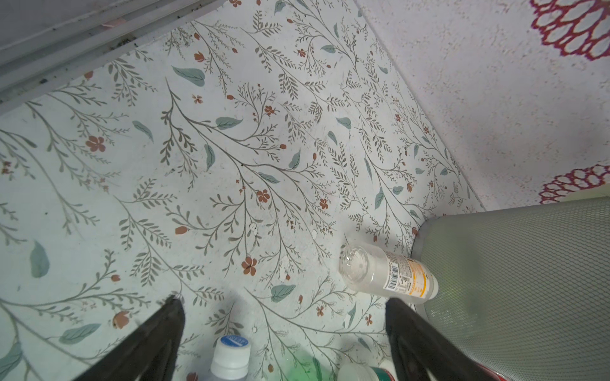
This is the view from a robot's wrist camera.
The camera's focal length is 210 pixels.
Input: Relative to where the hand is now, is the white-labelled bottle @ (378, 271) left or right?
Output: right
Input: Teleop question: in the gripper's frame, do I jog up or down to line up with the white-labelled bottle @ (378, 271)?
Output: down
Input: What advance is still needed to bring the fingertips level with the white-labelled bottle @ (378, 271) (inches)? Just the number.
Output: 4.6
